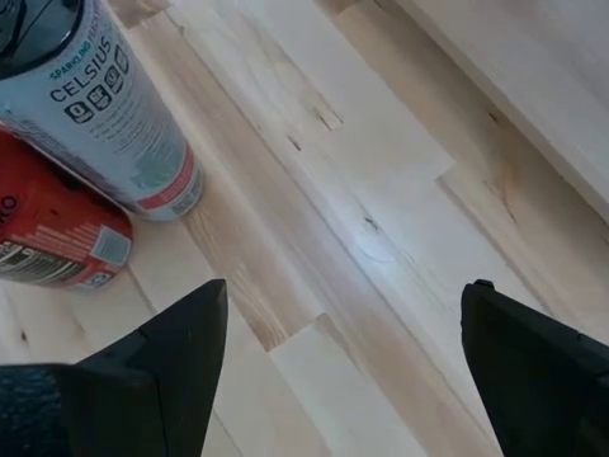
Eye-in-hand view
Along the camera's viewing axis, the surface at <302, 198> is 10.8 inches out.
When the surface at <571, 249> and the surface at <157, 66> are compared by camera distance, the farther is the surface at <157, 66>.
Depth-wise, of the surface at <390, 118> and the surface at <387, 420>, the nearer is the surface at <387, 420>.
